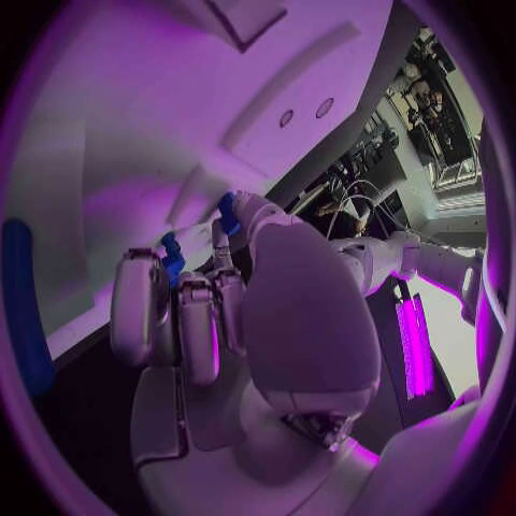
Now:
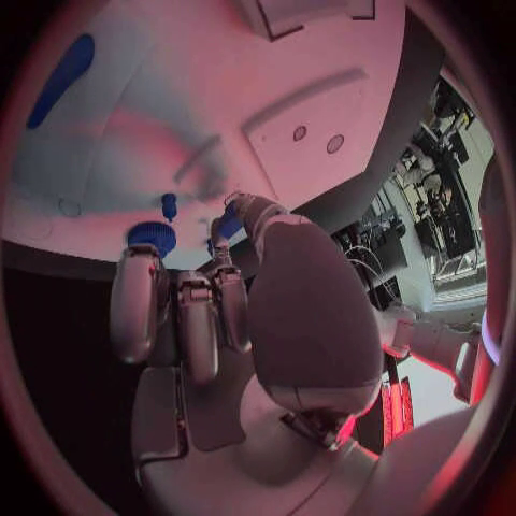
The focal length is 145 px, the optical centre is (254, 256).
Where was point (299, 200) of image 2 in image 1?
[292, 164]
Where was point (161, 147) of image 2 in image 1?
[146, 209]
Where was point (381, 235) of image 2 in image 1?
[375, 152]
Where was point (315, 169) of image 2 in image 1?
[305, 136]
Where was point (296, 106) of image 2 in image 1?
[280, 97]
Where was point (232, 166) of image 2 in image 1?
[222, 179]
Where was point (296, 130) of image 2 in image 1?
[282, 118]
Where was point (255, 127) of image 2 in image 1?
[238, 137]
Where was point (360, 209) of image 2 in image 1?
[353, 139]
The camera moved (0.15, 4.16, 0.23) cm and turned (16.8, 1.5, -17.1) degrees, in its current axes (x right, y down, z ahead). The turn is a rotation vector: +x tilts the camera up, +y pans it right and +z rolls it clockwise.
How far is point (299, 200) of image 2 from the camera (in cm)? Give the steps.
Match in image 1: (292, 164)
Lens distortion: too large to triangulate
Depth by eye ≈ 21.3 cm
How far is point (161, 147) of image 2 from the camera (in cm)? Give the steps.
Match in image 1: (146, 209)
Lens distortion: too large to triangulate
Depth by eye ≈ 8.1 cm
